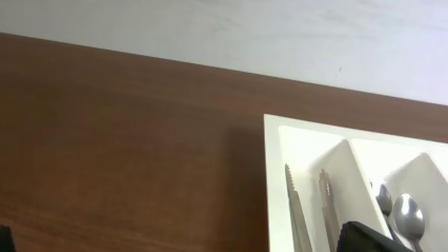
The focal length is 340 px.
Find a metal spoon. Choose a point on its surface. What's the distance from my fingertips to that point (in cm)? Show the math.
Where the fingertips would meet: at (175, 242), depth ≈ 9.5 cm
Metal spoon: at (407, 215), depth ≈ 32.9 cm
Ahead = object depth - fingertip depth = 32.9 - 9.5 = 23.4 cm
Right of the fingertips ≈ 22.3 cm
Down from the fingertips ≈ 5.8 cm
Distance = √(ahead² + right² + down²) = √(23.4² + 22.3² + 5.8²) = 32.8 cm
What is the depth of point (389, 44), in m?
0.548
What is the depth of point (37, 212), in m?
0.313
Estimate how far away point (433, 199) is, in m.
0.327
